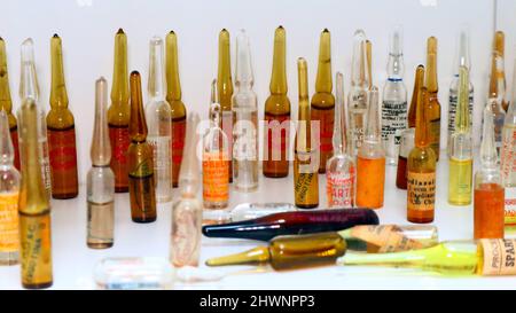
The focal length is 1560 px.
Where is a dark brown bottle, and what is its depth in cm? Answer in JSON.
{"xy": [61, 131], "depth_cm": 70.9}
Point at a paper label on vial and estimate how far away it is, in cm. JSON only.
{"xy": [385, 237], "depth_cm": 61.9}
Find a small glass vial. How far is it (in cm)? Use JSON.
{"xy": [100, 175], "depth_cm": 62.3}
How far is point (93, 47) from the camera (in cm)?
74.3
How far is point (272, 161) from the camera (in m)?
0.750
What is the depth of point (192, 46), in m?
0.757
